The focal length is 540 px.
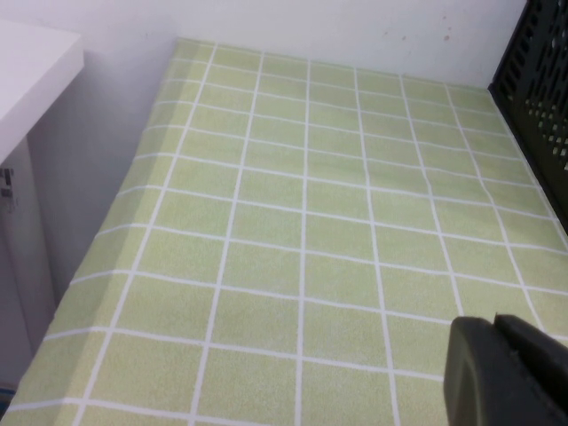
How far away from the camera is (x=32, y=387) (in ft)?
0.80

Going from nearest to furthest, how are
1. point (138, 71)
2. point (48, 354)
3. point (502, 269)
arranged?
point (48, 354)
point (502, 269)
point (138, 71)

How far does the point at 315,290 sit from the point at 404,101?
283mm

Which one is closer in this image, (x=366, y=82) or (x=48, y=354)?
(x=48, y=354)

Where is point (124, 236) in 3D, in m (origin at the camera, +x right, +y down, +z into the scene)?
(-0.096, 0.011, 0.324)

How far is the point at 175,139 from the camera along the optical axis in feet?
1.35

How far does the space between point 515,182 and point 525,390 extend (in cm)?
39.7

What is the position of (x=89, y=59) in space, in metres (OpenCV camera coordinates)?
(-0.203, -0.166, 0.564)

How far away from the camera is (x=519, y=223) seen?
403mm

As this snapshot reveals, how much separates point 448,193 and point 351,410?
0.707 feet

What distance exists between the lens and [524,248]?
14.97 inches

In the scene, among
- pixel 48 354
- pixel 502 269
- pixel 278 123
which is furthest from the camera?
pixel 278 123

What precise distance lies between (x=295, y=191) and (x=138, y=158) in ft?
0.38

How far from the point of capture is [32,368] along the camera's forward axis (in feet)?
0.83

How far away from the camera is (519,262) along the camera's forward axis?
368mm

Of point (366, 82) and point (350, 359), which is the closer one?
point (350, 359)

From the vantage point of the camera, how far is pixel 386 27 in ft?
1.80

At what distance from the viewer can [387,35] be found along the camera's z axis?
55.4 cm

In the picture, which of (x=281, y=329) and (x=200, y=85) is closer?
(x=281, y=329)

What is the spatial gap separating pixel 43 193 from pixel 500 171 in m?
0.53

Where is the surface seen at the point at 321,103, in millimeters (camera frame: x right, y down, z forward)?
(33, -107, 498)

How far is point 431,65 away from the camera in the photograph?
1.873 feet

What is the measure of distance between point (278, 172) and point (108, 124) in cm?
29.5
